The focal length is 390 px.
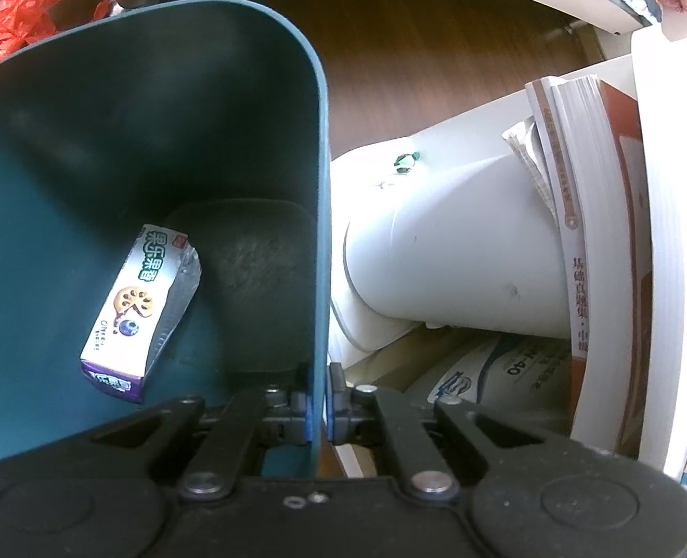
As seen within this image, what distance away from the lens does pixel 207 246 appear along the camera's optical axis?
284 mm

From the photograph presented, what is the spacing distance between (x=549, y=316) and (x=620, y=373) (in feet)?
0.236

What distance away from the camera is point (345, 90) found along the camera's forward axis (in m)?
0.487

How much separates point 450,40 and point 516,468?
72.1cm

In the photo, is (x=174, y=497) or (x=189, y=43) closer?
(x=174, y=497)

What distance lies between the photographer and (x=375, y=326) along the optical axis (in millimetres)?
433

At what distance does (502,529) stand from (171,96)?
0.184m

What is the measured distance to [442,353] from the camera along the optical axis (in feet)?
1.380

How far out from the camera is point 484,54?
2.063ft

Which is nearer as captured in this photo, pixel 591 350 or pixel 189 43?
pixel 189 43

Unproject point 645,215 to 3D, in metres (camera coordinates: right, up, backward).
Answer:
(0.157, 0.033, -0.154)

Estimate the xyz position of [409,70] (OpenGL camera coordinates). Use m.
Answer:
(0.105, 0.325, -0.538)

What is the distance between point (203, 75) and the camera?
133mm

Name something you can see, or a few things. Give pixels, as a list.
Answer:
- dark teal bin [322,134]

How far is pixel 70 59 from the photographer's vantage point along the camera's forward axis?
10.5 cm

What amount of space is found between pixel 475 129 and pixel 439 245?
185 millimetres

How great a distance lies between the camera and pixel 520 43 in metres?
0.694

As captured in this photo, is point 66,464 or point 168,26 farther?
point 168,26
